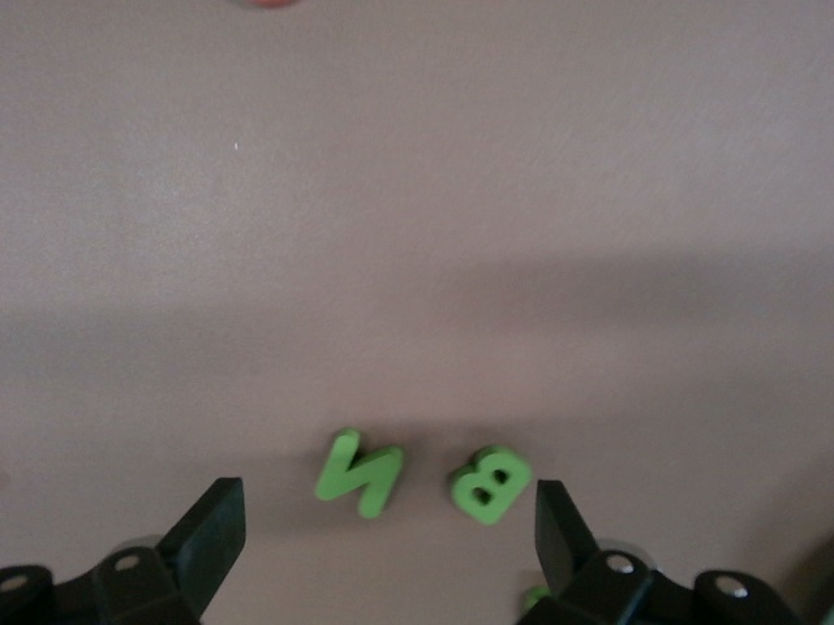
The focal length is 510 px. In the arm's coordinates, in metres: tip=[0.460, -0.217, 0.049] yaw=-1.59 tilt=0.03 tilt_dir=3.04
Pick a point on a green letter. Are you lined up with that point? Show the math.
Green letter: at (374, 472)
Going straight down, the gripper lands at: (397, 445)
Offset right in the picture ≈ -0.010 m
Offset up in the picture ≈ -0.010 m
Picture right, in the arm's axes = (cos(yaw), sin(yaw)) = (cos(-1.59), sin(-1.59)) = (-0.019, -1.000)
Picture up, in the arm's axes = (-sin(yaw), cos(yaw)) = (1.000, -0.019)
Move = offset right × picture right + offset up × picture up = -0.010 × (-0.019, -1.000) + (-0.010) × (1.000, -0.019) = (-0.010, 0.010) m
Target = tip + move = (0.460, -0.217) + (-0.010, 0.010) = (0.450, -0.207) m
Length of the move = √((-0.010)² + 0.010²) = 0.014 m
Lined up (within 0.02 m)? 0.014 < 0.02, so yes
